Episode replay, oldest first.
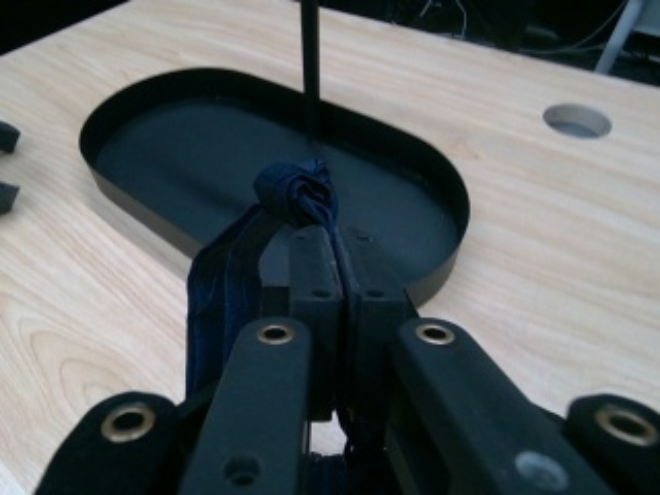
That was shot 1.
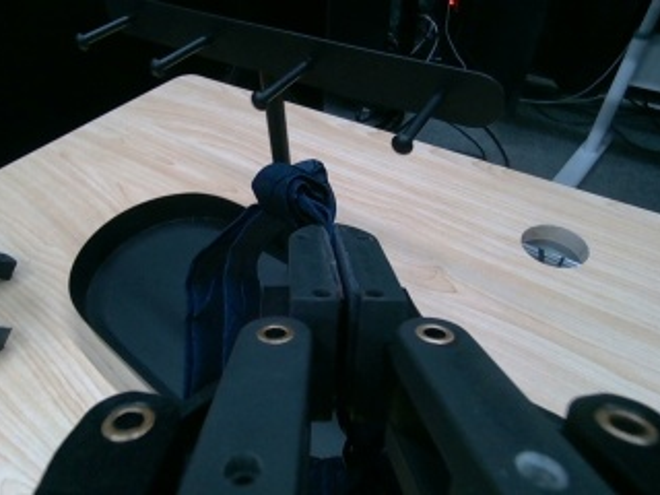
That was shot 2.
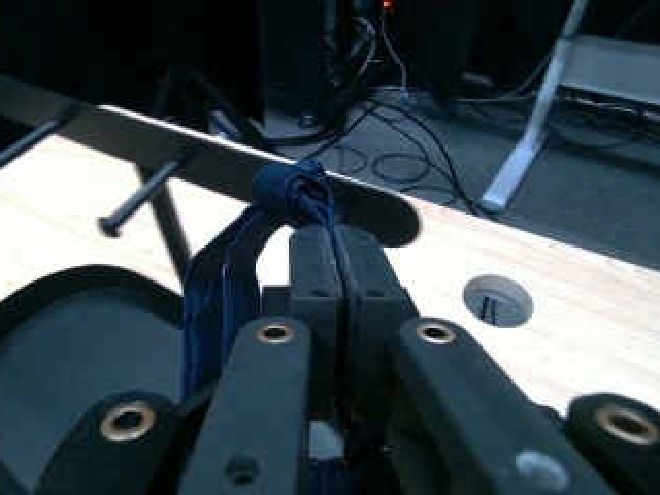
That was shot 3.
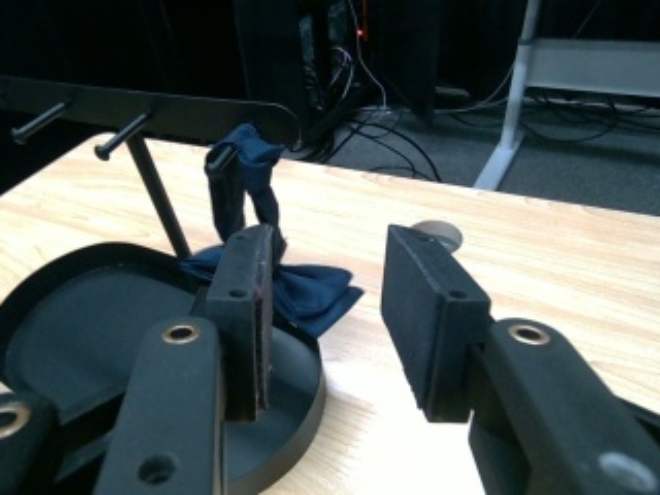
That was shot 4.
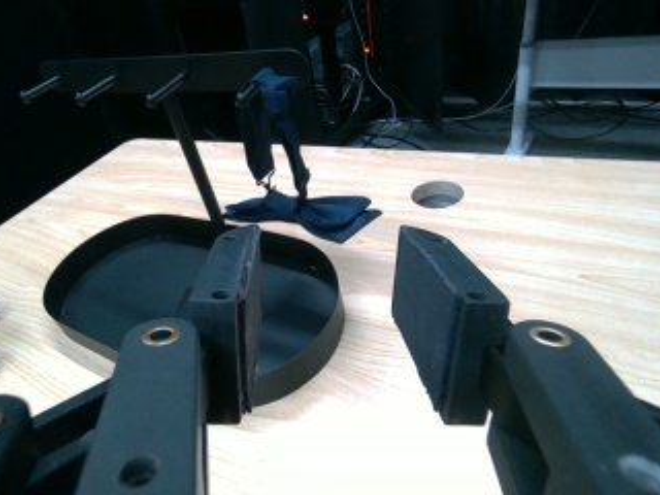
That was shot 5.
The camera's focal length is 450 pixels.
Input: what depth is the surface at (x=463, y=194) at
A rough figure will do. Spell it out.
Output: Forty-five centimetres.
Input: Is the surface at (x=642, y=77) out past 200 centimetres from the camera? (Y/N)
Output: N.
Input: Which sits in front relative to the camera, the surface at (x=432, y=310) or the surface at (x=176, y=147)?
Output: The surface at (x=432, y=310).
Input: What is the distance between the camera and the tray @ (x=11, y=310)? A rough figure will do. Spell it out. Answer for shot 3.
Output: Thirty-two centimetres.
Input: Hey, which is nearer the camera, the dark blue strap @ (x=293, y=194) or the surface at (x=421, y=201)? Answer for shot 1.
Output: The dark blue strap @ (x=293, y=194).
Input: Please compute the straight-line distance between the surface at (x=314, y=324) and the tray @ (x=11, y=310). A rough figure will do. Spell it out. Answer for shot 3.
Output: Thirty-four centimetres.
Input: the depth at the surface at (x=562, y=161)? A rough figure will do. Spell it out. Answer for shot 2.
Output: One hundred fifty-four centimetres.
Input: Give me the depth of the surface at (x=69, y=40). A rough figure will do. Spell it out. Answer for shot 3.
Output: One hundred nine centimetres.
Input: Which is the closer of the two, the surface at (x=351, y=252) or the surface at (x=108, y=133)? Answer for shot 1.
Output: The surface at (x=351, y=252).
